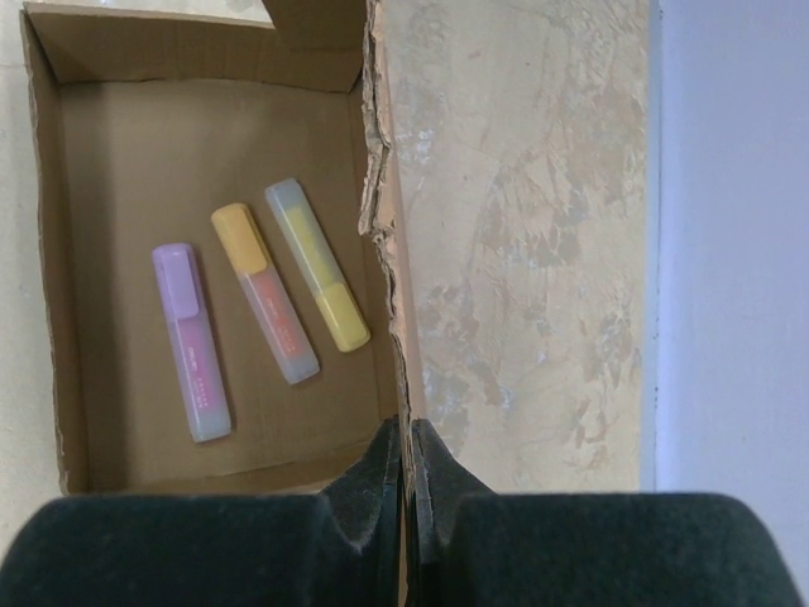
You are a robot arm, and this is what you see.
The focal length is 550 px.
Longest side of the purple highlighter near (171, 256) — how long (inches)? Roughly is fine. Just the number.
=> 5
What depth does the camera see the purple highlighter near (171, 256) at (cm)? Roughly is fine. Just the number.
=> 32
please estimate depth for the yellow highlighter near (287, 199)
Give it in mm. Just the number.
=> 357
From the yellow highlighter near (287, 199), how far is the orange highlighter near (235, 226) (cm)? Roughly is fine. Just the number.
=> 4
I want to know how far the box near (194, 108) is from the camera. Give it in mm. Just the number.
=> 346
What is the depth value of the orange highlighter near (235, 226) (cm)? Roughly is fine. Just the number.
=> 34
